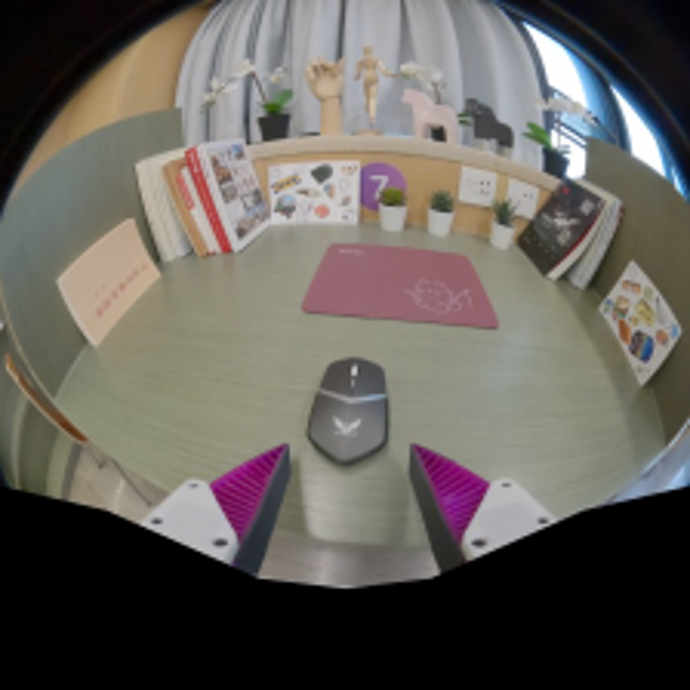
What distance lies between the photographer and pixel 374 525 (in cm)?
16.5

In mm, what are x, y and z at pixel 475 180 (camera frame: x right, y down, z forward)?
(290, -365, 464)

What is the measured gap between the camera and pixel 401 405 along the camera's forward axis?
24.2cm

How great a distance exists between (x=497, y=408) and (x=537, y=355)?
0.11 meters

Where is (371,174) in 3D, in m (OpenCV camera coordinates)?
(0.056, -0.373, 0.506)

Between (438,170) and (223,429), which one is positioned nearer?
(223,429)

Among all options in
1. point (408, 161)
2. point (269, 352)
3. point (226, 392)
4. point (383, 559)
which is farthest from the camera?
point (383, 559)

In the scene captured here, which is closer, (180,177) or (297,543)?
(180,177)

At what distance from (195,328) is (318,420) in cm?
23.7

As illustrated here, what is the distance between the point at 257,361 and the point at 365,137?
0.51m

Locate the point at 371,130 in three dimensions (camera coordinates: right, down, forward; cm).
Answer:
(6.9, -57.9, 55.6)

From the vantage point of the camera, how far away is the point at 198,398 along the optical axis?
0.25 m

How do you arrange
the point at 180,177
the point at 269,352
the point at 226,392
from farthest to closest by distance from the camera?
the point at 180,177
the point at 269,352
the point at 226,392

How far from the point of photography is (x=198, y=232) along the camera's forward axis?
0.46 meters

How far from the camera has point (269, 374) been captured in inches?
10.65

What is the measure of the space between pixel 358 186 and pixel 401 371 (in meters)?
0.45

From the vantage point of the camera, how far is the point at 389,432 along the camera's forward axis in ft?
0.73

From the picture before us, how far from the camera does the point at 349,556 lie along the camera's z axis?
752 mm

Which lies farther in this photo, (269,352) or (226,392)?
(269,352)

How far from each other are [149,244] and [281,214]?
328mm

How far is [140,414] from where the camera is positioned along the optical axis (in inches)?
8.96

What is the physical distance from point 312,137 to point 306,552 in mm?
1271

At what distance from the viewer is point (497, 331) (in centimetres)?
31.0
